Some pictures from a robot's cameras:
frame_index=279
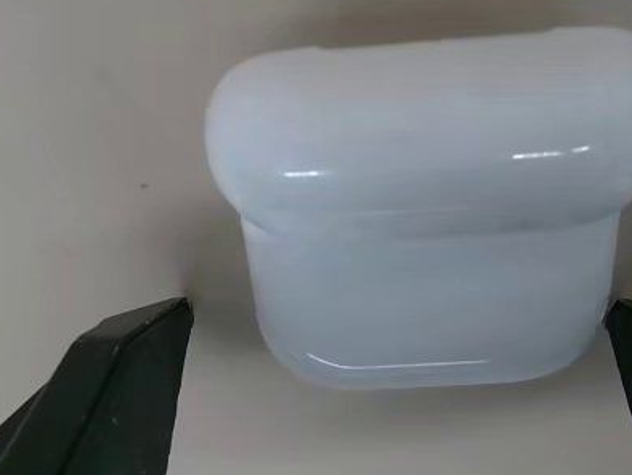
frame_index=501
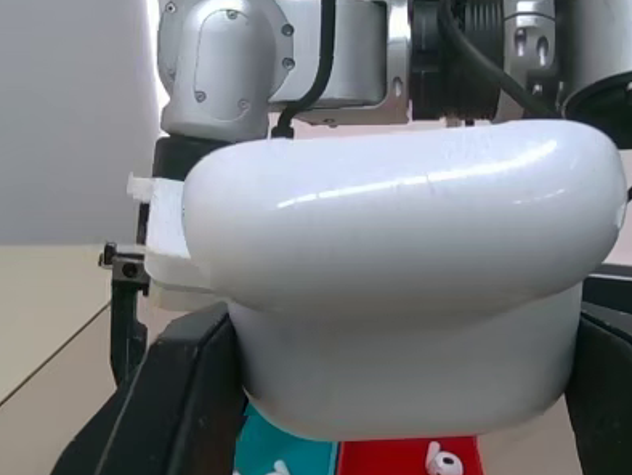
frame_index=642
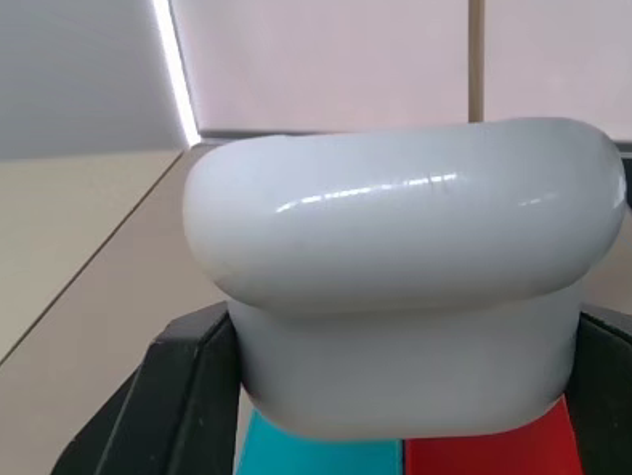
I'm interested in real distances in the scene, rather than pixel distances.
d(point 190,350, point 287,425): 23 millimeters.
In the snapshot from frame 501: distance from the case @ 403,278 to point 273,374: 28 millimeters.
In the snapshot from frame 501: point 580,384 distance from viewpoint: 90 millimeters.
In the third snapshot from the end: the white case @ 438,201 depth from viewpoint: 69 millimeters.
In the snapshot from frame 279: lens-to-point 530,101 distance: 65 millimeters.
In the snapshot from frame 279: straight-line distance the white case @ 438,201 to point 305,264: 19 millimeters.
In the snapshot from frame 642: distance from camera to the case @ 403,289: 74 millimeters.
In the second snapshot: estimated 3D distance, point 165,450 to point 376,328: 34 millimeters.
